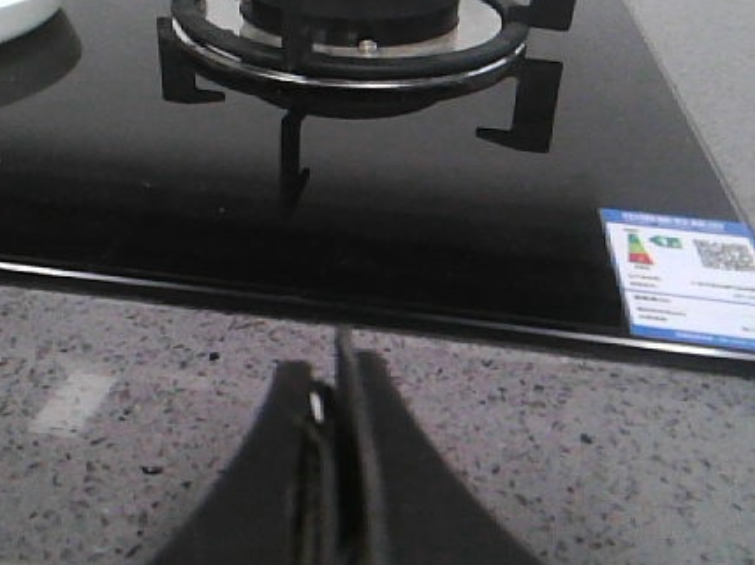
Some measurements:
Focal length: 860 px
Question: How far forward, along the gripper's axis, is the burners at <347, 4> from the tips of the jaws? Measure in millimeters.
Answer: 289 mm

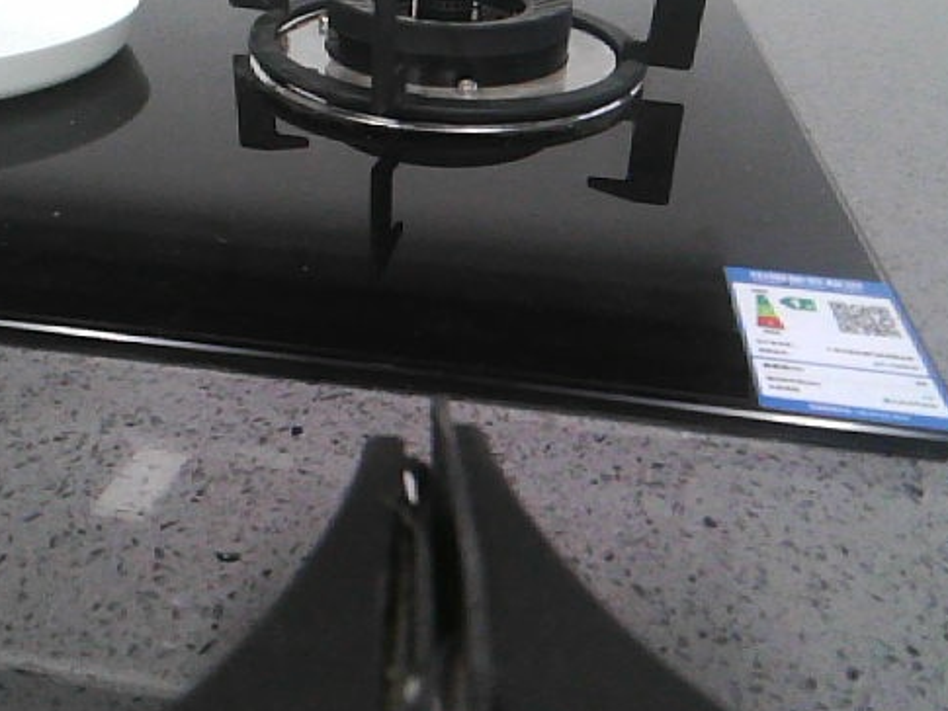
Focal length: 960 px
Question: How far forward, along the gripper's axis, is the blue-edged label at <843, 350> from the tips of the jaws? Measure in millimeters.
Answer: 126 mm

